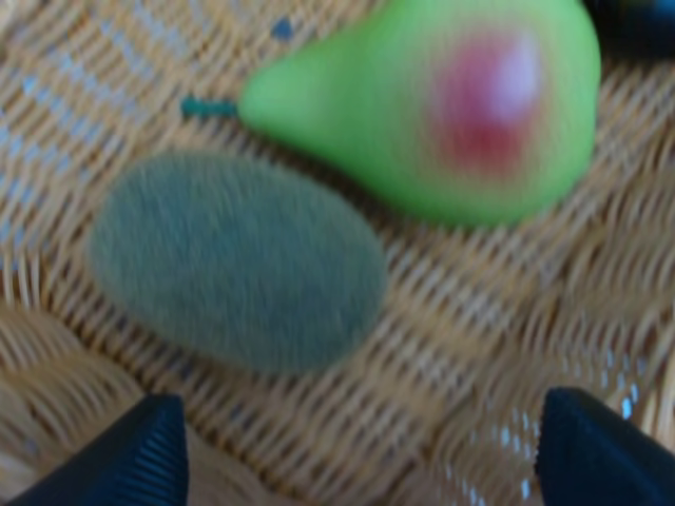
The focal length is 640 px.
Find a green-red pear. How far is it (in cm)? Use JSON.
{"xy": [432, 116], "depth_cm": 15.1}
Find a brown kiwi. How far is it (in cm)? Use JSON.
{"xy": [237, 274], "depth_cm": 14.7}
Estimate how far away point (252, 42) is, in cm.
21.2
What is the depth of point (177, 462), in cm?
12.4
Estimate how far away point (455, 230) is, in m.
0.201
